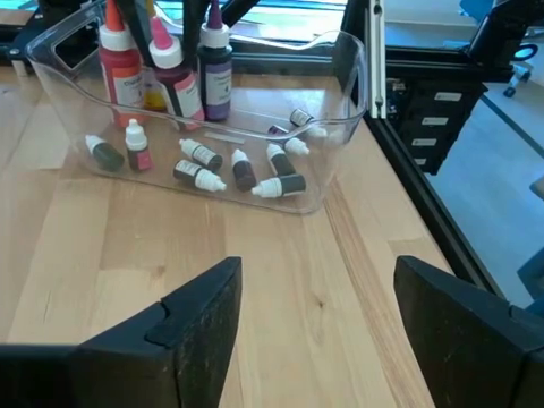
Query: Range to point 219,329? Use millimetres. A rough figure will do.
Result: approx. 82 mm
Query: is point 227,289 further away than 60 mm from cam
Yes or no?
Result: yes
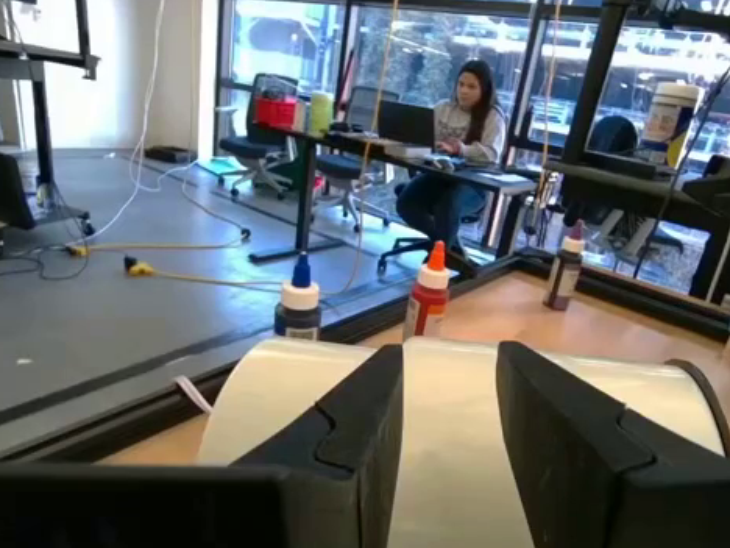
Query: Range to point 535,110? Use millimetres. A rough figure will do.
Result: approx. 3506 mm
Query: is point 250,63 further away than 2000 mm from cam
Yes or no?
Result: yes
